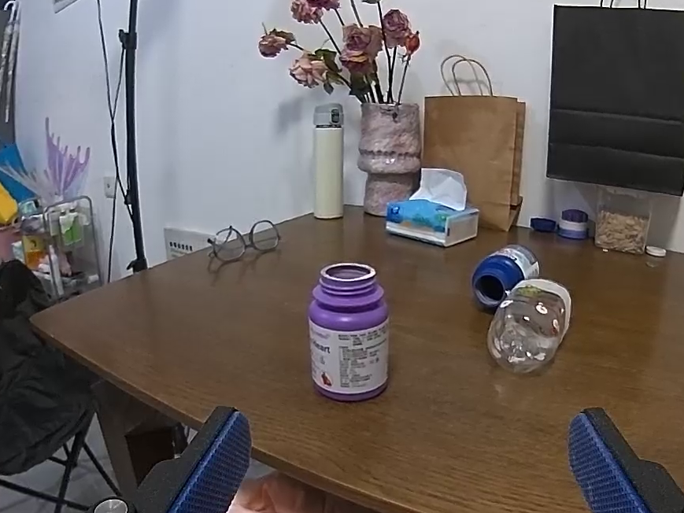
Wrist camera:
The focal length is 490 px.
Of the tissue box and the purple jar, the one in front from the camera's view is the purple jar.
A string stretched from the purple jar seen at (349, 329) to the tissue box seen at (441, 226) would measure 18.5 in.
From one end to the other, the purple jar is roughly 4.2 in.
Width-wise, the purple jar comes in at 2.4 in.
